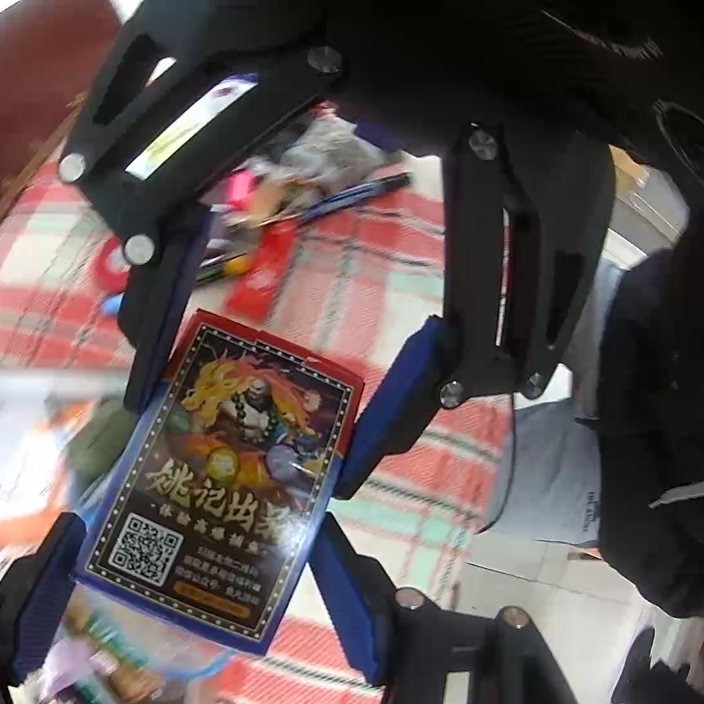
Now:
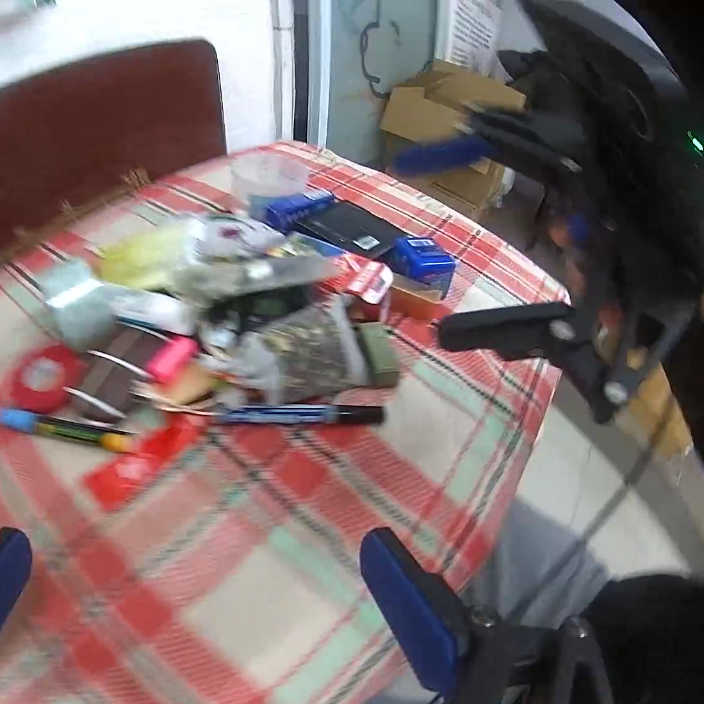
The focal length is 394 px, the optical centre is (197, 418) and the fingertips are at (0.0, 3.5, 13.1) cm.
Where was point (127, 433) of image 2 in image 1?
[241, 255]
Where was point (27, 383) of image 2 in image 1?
[116, 269]
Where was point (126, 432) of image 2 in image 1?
[239, 254]
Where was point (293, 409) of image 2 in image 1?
[350, 192]
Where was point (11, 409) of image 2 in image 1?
[111, 299]
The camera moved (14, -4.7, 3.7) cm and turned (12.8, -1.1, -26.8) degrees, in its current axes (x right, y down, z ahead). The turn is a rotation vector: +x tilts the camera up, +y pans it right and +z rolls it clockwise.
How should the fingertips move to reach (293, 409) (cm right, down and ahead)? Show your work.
In image 1: (350, 192)
Lens distortion: too large to triangulate
Depth ≈ 29.6 cm
Right of the camera = (x - centre x) · depth / focal length = (293 - 197) · 29.6 / 394 = 7.2 cm
Down from the camera = (y - centre y) · depth / focal length = (409 - 418) · 29.6 / 394 = -0.7 cm
From the fingertips = (right, down, depth) - fingertips = (7.2, -0.7, 29.6) - (0.0, 3.5, 13.1) = (7.2, -4.2, 16.5) cm
If I closed now, would that point be between the fingertips? no
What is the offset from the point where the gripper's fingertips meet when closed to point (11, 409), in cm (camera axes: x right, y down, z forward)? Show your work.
In image 1: (111, 299)
Lens distortion: too large to triangulate
Depth ≈ 32.5 cm
Right of the camera ≈ -16.7 cm
Down from the camera ≈ -0.8 cm
From the fingertips = (right, down, depth) - fingertips = (-16.7, -0.8, 32.5) - (0.0, 3.5, 13.1) = (-16.7, -4.3, 19.4) cm
If I closed now, would that point be between the fingertips? no
